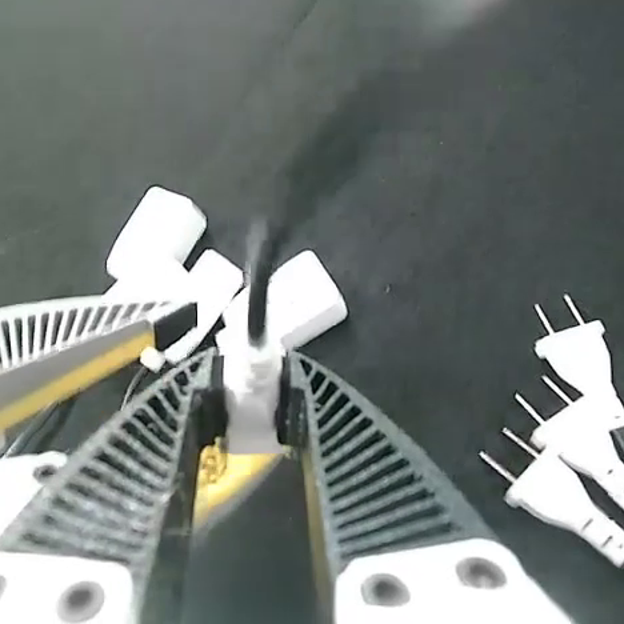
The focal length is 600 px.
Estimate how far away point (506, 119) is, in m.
0.295
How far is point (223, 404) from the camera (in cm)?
12.3
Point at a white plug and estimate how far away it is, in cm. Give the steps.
Position in the image: (576, 351)
Edges: (566, 380), (604, 343)
Apparent size = √((604 - 566)² + (380 - 343)²) = 53 px
Real size ≈ 2.0 cm
Distance = focal length · real size / apparent size = 600 · 2.0 / 53 = 22.6 cm
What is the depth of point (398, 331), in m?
0.253
